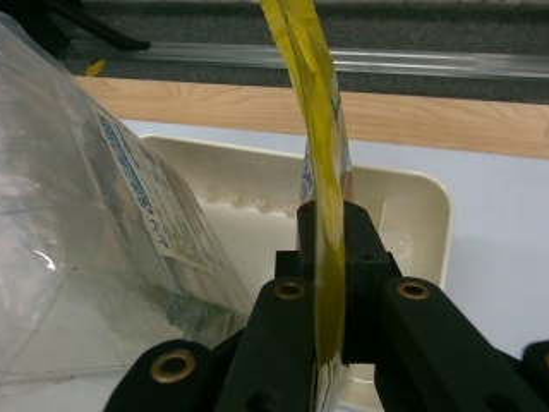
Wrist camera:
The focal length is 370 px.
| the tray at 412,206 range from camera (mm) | 251 |
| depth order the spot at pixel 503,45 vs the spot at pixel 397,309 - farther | spot at pixel 503,45 |
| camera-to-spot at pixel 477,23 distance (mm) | 1115 |
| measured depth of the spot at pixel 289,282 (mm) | 77 |
